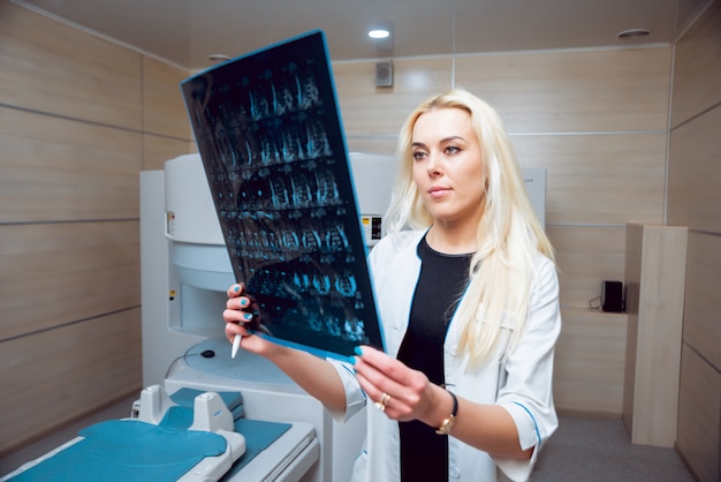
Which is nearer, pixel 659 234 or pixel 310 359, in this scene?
pixel 310 359

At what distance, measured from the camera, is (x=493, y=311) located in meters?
1.01

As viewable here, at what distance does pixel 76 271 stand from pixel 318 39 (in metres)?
3.23

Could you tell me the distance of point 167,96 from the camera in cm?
401

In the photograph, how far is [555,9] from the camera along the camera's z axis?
114 inches

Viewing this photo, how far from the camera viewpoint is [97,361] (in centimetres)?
348

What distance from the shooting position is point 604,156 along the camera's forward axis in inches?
144

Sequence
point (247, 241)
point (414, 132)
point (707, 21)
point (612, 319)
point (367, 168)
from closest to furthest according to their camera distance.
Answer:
1. point (247, 241)
2. point (414, 132)
3. point (367, 168)
4. point (707, 21)
5. point (612, 319)

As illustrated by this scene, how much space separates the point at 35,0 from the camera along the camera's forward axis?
9.48 ft

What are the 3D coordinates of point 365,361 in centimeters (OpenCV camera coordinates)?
(1, 16, 70)

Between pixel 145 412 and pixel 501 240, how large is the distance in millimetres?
1241

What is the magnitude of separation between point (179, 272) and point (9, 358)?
5.00ft

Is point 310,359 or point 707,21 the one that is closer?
point 310,359

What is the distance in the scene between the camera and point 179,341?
2.78m

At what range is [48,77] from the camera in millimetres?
3076

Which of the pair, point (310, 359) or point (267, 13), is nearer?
point (310, 359)

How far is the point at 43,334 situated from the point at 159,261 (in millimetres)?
868

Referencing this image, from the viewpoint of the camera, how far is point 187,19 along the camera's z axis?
310 cm

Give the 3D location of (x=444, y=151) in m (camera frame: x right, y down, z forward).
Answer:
(0.17, -0.18, 1.07)

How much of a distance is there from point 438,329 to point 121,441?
101 centimetres

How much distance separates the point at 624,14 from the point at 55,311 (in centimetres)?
371

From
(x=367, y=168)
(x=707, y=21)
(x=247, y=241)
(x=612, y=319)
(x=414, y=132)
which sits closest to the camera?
(x=247, y=241)

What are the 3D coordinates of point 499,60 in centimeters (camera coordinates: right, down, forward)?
(98, -127, 375)
